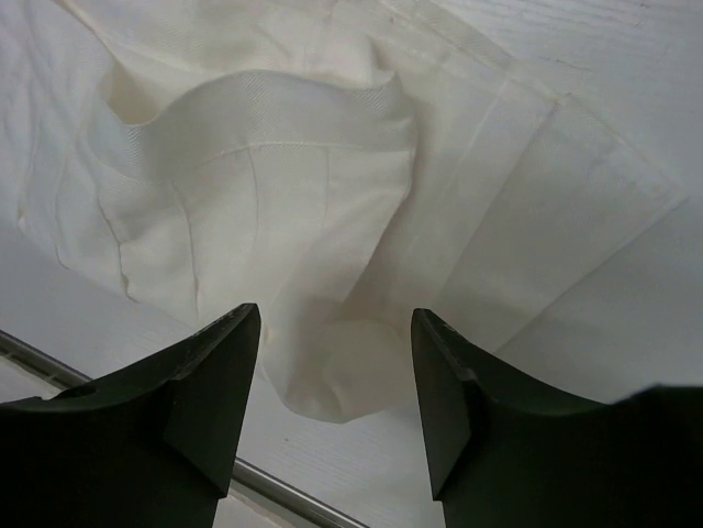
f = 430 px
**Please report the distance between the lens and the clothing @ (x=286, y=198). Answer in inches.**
8.3 inches

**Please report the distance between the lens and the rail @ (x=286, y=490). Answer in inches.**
12.2 inches

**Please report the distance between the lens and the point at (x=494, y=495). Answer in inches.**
2.8 inches

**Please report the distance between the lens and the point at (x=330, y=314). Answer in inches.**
8.4 inches

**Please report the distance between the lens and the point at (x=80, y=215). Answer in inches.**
9.6 inches

